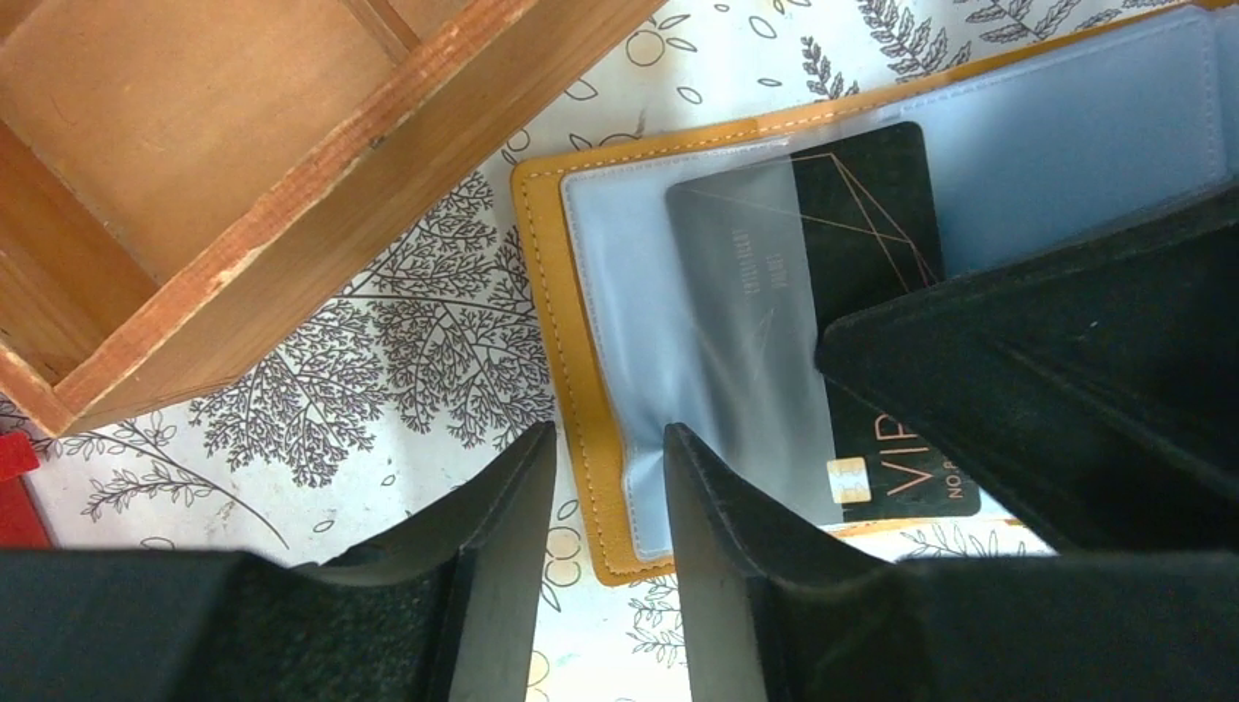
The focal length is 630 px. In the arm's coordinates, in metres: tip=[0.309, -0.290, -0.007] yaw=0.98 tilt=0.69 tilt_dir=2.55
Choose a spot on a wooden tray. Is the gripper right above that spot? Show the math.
Wooden tray: pixel (238, 135)
Going straight down, the gripper lands at: (613, 436)
Offset right in the image ≈ -0.085 m
Offset up in the image ≈ 0.069 m
Image right, in the arm's axes = (cos(yaw), sin(yaw)) = (cos(0.98), sin(0.98)) = (0.557, 0.830)
Image up, in the arm's axes = (-sin(yaw), cos(yaw)) = (-0.830, 0.557)
Move = offset right × image right + offset up × image up = -0.085 × (0.557, 0.830) + 0.069 × (-0.830, 0.557) = (-0.105, -0.032) m
New position = tip + move = (0.309, -0.290) + (-0.105, -0.032) = (0.204, -0.322) m
Length of the move = √((-0.105)² + (-0.032)²) = 0.110 m
Lined up (within 0.02 m)? 0.110 ≥ 0.02, so no
